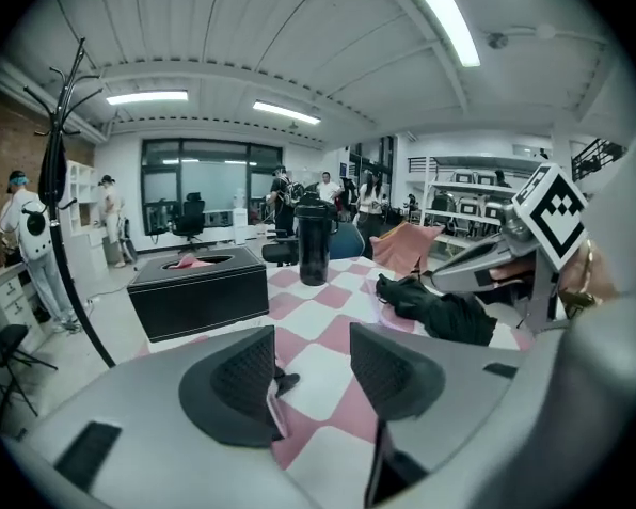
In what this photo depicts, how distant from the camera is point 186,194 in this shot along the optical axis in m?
2.866

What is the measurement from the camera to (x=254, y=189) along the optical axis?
378.9cm

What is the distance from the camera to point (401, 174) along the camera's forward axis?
4.608 m

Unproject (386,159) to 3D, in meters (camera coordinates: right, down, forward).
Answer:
(2.363, -3.204, 4.759)

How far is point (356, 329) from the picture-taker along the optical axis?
10.5cm

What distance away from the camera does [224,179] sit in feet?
10.805

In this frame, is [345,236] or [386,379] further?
[345,236]

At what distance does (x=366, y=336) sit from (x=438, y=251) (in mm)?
3450

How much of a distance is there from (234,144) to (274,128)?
1081 millimetres

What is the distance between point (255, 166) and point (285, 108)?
6.663 feet

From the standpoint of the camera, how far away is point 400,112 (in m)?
2.216

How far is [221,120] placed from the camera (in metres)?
2.549

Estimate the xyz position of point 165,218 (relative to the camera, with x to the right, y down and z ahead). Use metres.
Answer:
(-3.356, -0.770, 2.698)

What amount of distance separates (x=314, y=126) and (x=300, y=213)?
4090 millimetres

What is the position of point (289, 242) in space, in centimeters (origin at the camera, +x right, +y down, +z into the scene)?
(-28.0, -11.6, 157.8)

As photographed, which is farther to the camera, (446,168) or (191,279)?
(446,168)

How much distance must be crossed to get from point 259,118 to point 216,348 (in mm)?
4197

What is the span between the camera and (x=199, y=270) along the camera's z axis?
20.1 centimetres

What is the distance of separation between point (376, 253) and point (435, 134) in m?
4.746

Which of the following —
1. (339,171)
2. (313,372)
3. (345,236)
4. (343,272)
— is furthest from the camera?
(339,171)

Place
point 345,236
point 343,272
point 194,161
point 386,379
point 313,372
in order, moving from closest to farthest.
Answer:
point 386,379 → point 313,372 → point 343,272 → point 345,236 → point 194,161

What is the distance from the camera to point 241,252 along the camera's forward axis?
291mm
